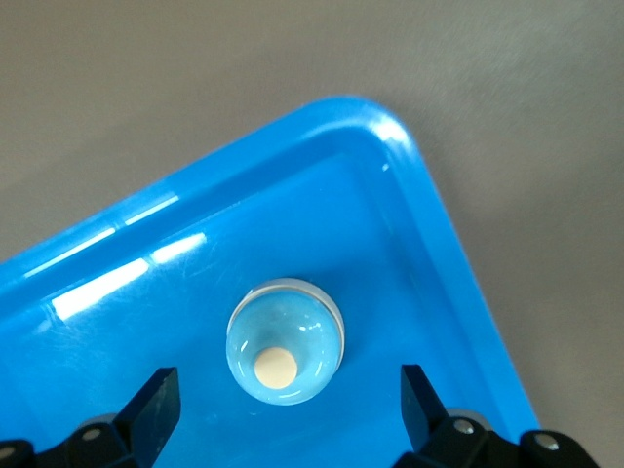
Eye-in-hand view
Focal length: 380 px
Determine whether the blue bell at 285,352 is positioned farther from the camera than the spot at pixel 396,416. (yes/no) -> No.
In this picture, how far from the camera is the spot at pixel 377,422? Measure in m. -> The distance from the camera to the spot at pixel 377,422 is 0.219 metres.
What is the depth value of the spot at pixel 237,209? Measure in m. -> From the lens, the spot at pixel 237,209 is about 0.209 metres away.
How far from the camera would you say the spot at pixel 333,196 is? Measure in m. -> As far as I can tell, the spot at pixel 333,196 is 0.204 metres from the camera.
At what distance from the camera does the spot at pixel 258,436 appear? Measure in m. -> The depth at the spot at pixel 258,436 is 0.227 metres.
